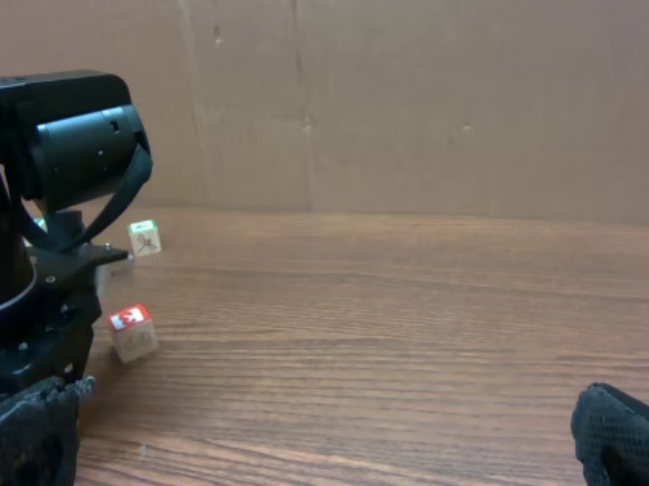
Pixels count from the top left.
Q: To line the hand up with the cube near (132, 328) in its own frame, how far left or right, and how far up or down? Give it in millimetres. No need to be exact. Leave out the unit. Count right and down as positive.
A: [-164, 167]
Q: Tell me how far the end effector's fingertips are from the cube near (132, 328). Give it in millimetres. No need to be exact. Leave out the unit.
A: 343
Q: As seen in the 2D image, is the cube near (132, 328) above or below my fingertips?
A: above
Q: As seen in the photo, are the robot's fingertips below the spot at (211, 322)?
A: yes
